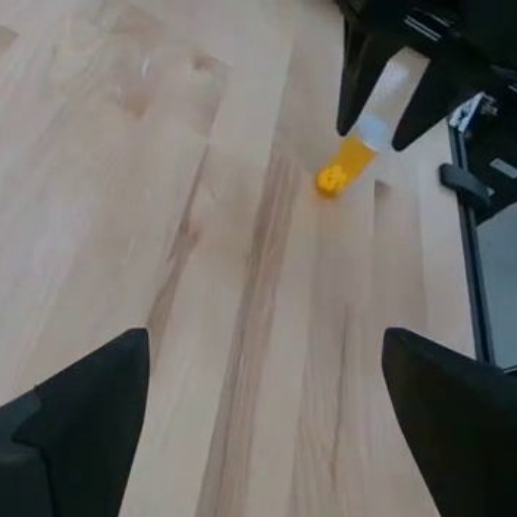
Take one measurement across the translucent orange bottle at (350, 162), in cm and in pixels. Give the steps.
Actual span: about 6.3 cm
Opposite edges: (327, 194), (381, 120)
Span in the image = sqrt((381 - 327)^2 + (194 - 120)^2) = 92 px
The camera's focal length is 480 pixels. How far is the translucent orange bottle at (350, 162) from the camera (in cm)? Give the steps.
Depth = focal length * actual span / span in the image = 480 * 6.3 / 92 = 32.9 cm
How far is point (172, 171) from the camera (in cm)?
30.6
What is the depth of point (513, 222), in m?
2.105
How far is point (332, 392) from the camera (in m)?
0.274
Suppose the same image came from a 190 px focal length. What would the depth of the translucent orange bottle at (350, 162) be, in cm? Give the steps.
Depth = focal length * actual span / span in the image = 190 * 6.3 / 92 = 13.0 cm
